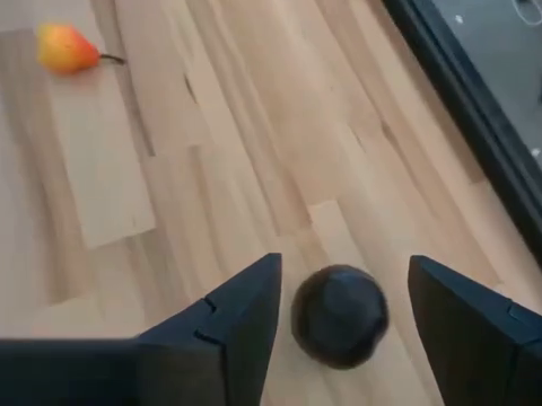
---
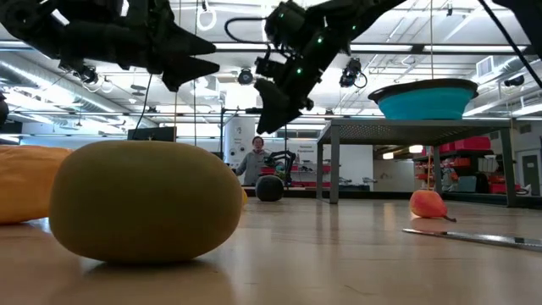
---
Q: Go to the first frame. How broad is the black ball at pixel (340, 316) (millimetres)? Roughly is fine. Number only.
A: 52
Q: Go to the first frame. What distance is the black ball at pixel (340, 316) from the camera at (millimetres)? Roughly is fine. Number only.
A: 191
